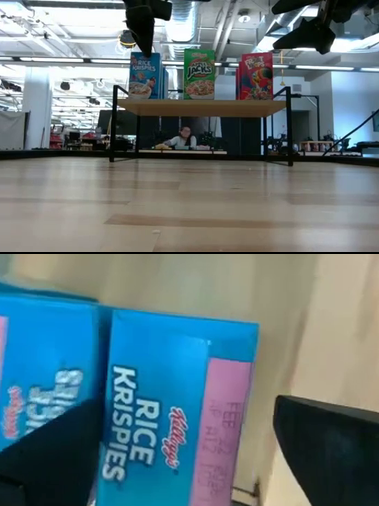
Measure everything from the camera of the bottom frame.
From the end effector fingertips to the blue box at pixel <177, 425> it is 0.4 in.
